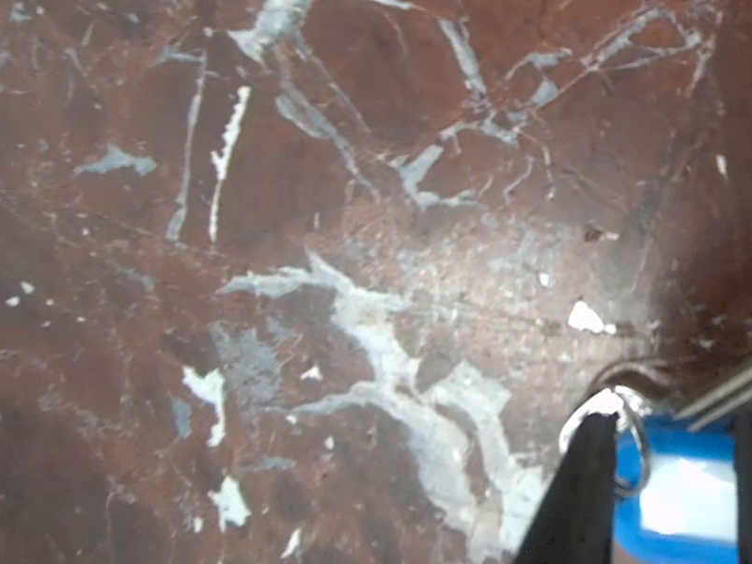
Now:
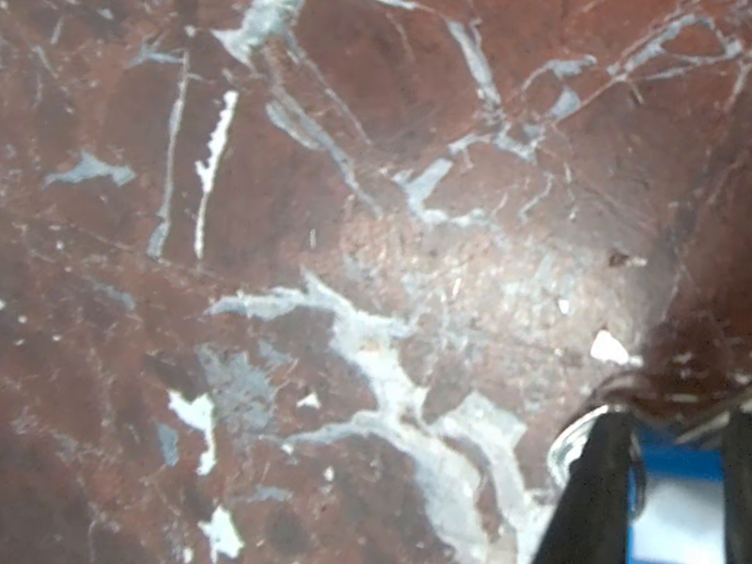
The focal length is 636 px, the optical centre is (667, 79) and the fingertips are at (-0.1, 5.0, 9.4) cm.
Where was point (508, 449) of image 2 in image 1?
[494, 415]
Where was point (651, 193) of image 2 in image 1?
[622, 172]
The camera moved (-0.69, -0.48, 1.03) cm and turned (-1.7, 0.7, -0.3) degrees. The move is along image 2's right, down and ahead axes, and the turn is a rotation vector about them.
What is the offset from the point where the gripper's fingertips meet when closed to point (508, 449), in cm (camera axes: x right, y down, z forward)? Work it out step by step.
Match in image 1: (494, 415)
Lens distortion: small
Without the rotation = (494, 415) rotated by (1.7, -0.7, 0.3) degrees = (487, 391)
Shift in y = 391 - 449 = -58 px
Pixels from centre = 391 - 79 = 312 px
Depth = (focal length * move down - pixels from centre * move ahead) / shift = (636 * (-0.48) - 312 * 1.03) / (-58) = (-305.28 - 321.36) / (-58) = -626.64 / (-58) = 10.8 cm
Right of the camera ≈ -2.7 cm
Down from the camera ≈ 5.9 cm
Offset = (right, down, depth) - fingertips = (-2.7, 5.9, 10.8) - (-0.1, 5.0, 9.4) = (-2.6, 0.9, 1.4) cm
Between the fingers? maybe
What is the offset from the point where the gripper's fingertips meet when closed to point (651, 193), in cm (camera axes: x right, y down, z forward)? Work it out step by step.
Match in image 1: (622, 172)
Lens distortion: small
Without the rotation = (622, 172) rotated by (1.7, -0.7, 0.3) degrees = (614, 153)
Shift in y = 153 - 193 = -40 px
Pixels from centre = 153 - 79 = 74 px
Depth = (focal length * move down - pixels from centre * move ahead) / shift = (636 * (-0.48) - 74 * 1.03) / (-40) = (-305.28 - 76.22) / (-40) = -381.5 / (-40) = 9.5 cm
Right of the camera = (x - centre x) * depth / focal length = (651 - 667) * 9.5 / 636 = -0.2 cm
Down from the camera = (y - centre y) * depth / focal length = (193 - 79) * 9.5 / 636 = 1.7 cm
Offset = (right, down, depth) - fingertips = (-0.2, 1.7, 9.5) - (-0.1, 5.0, 9.4) = (-0.1, -3.3, 0.1) cm
Between the fingers? no
